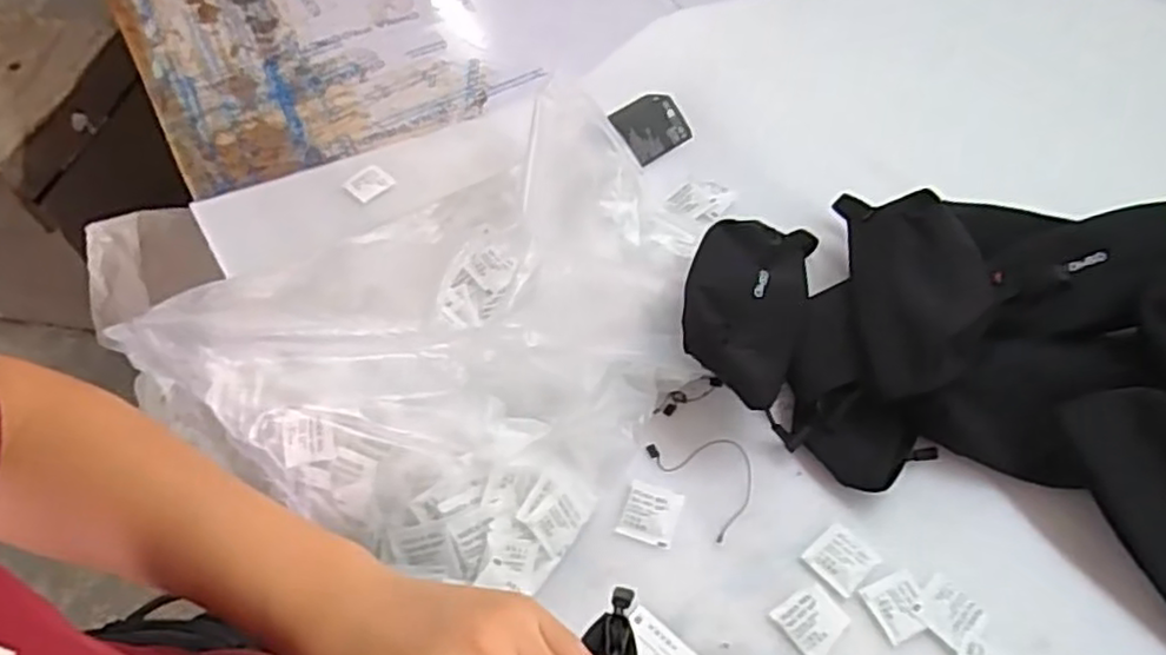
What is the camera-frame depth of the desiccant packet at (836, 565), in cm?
54.9
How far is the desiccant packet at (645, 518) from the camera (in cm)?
56.8
